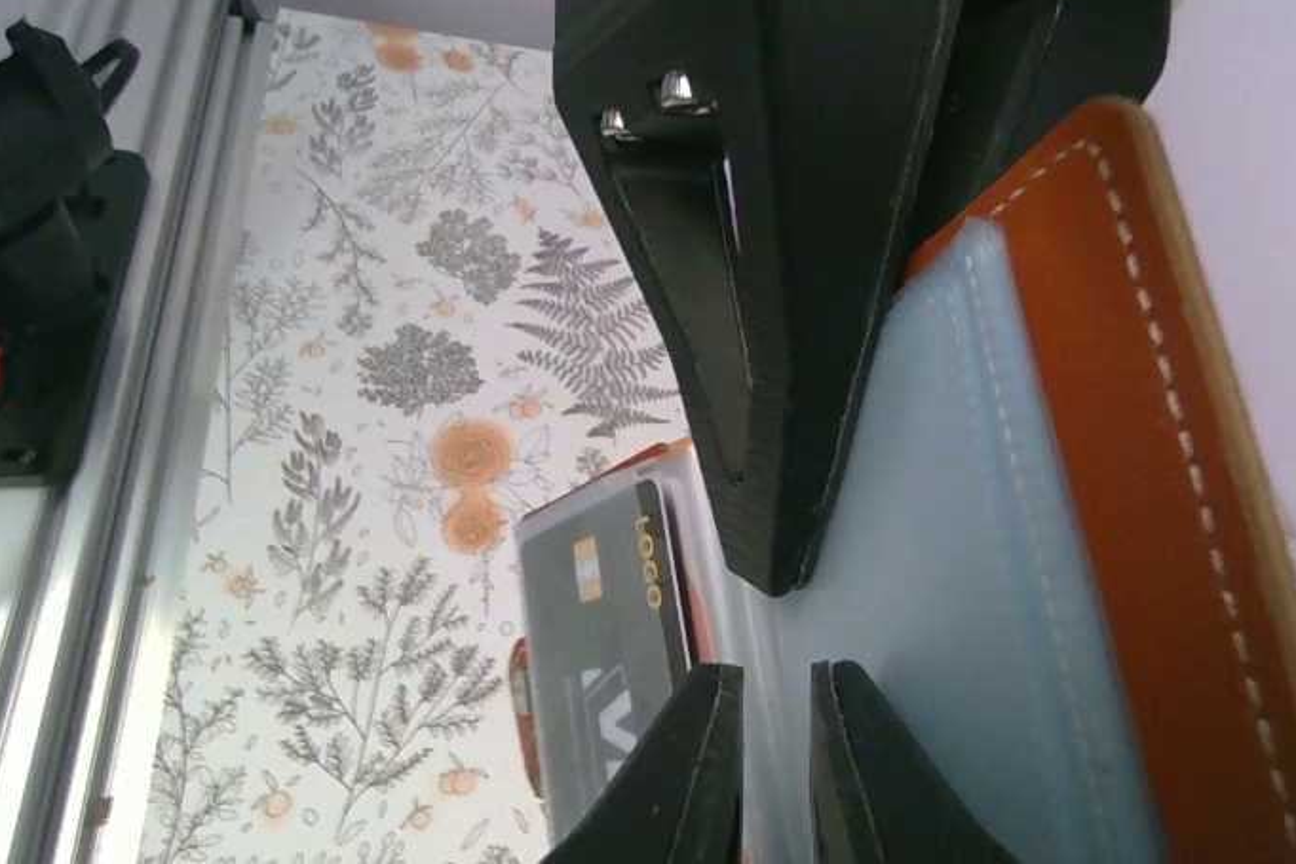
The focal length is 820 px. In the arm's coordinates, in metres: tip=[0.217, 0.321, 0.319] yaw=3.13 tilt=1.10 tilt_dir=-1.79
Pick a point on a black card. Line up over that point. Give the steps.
Black card: pixel (609, 644)
Where the gripper would land: (740, 740)
Error right in the picture ≈ -0.015 m
Error up in the picture ≈ 0.021 m
Picture right, in the arm's axes = (cos(yaw), sin(yaw)) = (cos(3.13), sin(3.13)) = (-1.000, 0.012)
Picture up, in the arm's axes = (-sin(yaw), cos(yaw)) = (-0.012, -1.000)
Move = error right × picture right + error up × picture up = -0.015 × (-1.000, 0.012) + 0.021 × (-0.012, -1.000) = (0.015, -0.021) m
Target = tip + move = (0.217, 0.321) + (0.015, -0.021) = (0.232, 0.300) m
Length of the move = √(0.015² + (-0.021)²) = 0.026 m
Lined up already (within 0.02 m)? 0.026 ≥ 0.02, so no
